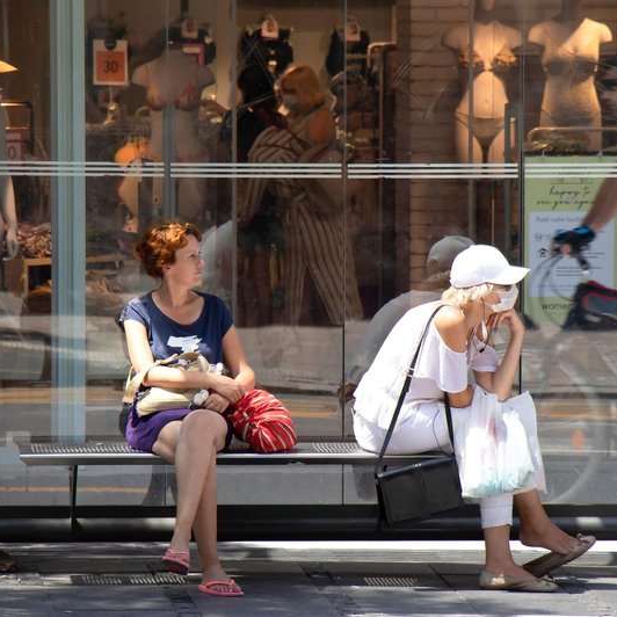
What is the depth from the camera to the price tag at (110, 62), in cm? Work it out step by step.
Edge pixels: (113, 39), (113, 86)
True size across the view ≈ 21.7 cm
Apparent size = 86 − 39 = 47 px
Focal length ≈ 3160 px
Depth = focal length × true size ÷ apparent size = 3160 × 21.7 ÷ 47 = 1459.0 cm
